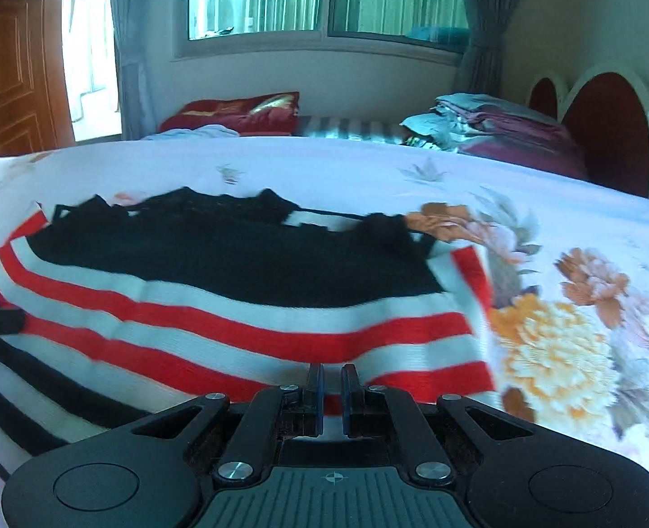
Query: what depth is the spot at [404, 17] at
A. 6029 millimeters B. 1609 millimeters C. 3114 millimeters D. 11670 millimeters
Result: B. 1609 millimeters
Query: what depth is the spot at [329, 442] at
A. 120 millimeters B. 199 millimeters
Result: A. 120 millimeters
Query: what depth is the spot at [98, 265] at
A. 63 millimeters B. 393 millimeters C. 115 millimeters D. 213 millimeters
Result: D. 213 millimeters
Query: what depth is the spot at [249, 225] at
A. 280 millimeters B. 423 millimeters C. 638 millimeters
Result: A. 280 millimeters
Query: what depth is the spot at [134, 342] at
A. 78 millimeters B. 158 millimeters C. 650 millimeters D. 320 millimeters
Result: B. 158 millimeters
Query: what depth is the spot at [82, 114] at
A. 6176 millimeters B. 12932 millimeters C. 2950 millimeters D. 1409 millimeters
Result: C. 2950 millimeters
